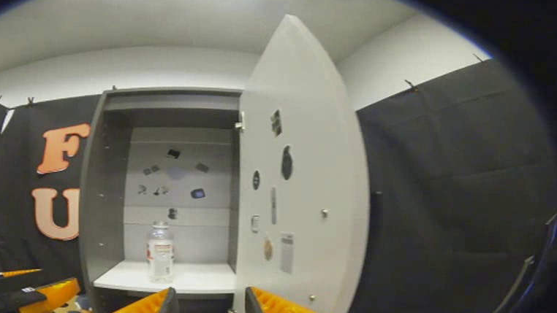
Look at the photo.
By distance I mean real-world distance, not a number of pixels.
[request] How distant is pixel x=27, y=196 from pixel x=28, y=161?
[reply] about 11.2 cm
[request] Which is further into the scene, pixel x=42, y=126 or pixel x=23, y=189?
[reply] pixel x=42, y=126
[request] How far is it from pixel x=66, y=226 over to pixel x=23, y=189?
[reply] about 18.0 cm
